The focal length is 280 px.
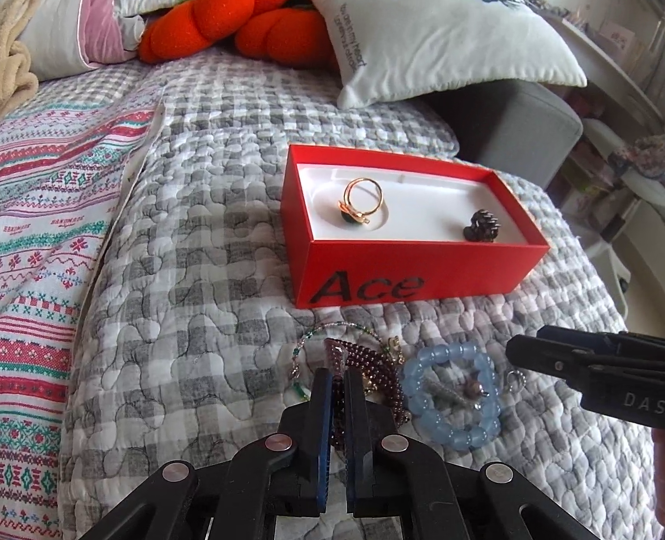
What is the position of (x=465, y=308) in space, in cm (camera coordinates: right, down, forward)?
(9.8, 2.8, 22.8)

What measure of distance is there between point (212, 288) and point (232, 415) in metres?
0.08

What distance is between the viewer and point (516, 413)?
17.7 centimetres

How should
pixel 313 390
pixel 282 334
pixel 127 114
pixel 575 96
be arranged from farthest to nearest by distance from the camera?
pixel 575 96 > pixel 127 114 > pixel 282 334 > pixel 313 390

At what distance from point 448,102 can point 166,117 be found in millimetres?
447

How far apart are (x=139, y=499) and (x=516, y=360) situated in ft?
0.64

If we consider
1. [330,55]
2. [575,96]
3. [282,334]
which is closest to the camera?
[282,334]

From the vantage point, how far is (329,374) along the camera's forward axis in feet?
0.37

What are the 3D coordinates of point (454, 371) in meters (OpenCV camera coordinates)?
(0.077, 0.064, 0.190)

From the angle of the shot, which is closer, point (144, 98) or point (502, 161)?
point (144, 98)

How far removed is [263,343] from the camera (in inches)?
6.99

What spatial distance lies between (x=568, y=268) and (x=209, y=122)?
457 mm

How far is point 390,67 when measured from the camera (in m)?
0.39

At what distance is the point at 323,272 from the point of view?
0.578ft

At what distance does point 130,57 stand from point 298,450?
0.86m

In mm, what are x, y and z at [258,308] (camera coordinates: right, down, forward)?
(-44, 22, 191)

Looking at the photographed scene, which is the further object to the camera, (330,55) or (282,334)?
(330,55)

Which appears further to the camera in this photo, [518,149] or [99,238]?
[518,149]

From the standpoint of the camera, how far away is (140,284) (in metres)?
0.18

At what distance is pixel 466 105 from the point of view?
0.45 m

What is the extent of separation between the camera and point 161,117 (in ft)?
1.12

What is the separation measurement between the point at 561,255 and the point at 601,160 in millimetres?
1212

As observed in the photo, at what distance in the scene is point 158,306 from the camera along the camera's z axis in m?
0.18
